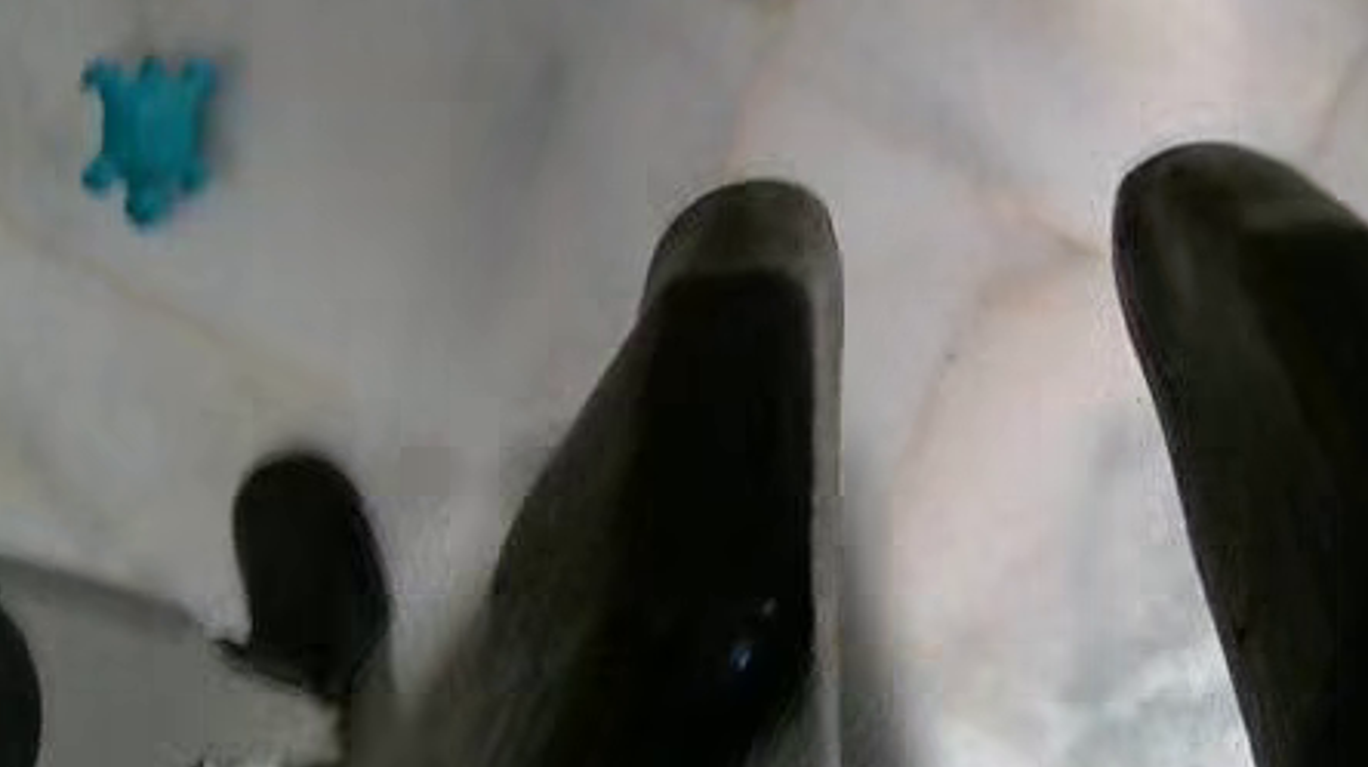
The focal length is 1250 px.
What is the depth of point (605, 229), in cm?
65.9
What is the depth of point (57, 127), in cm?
67.2
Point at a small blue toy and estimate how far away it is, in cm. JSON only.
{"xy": [149, 130], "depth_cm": 65.1}
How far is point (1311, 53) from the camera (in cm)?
66.4
